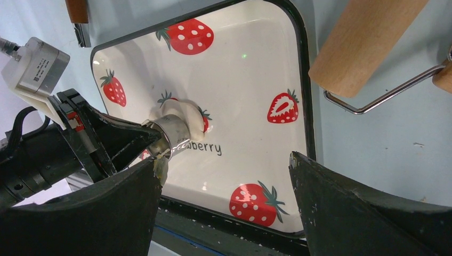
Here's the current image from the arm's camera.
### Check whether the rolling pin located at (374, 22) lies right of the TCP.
yes

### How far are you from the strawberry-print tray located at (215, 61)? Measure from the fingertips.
roughly 13.9 cm

